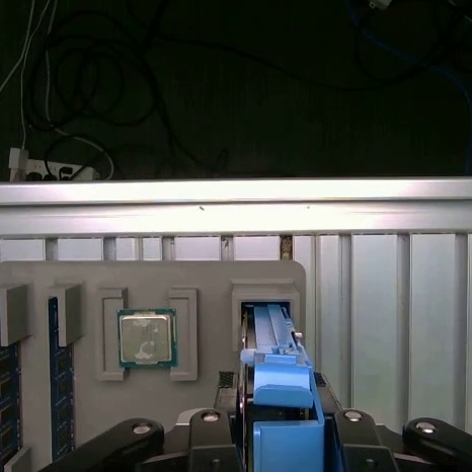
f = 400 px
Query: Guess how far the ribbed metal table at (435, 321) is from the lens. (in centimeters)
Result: About 27 cm
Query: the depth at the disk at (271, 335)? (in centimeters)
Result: About 17 cm
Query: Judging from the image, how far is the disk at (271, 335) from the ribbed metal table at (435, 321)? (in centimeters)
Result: About 16 cm
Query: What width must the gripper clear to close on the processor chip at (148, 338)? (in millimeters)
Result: About 36 mm
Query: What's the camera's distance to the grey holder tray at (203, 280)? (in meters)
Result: About 0.26 m
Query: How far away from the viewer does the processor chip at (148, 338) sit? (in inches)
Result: About 10 in
